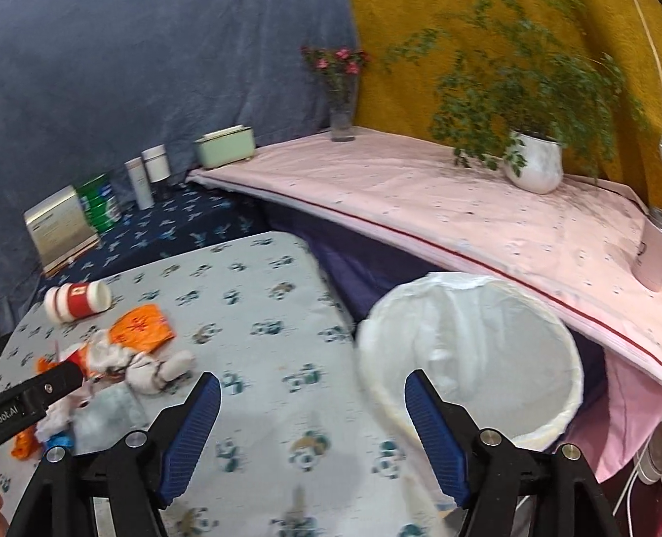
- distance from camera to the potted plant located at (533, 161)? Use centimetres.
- 55.2 cm.
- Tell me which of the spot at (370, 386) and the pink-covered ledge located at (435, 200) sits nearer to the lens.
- The spot at (370, 386).
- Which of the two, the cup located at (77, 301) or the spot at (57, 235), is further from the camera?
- The spot at (57, 235).
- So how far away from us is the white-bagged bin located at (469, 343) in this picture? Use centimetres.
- 39.5 cm.
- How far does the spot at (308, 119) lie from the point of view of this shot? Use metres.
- 1.224 m.
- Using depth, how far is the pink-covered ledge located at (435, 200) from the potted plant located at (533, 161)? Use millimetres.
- 289 mm.
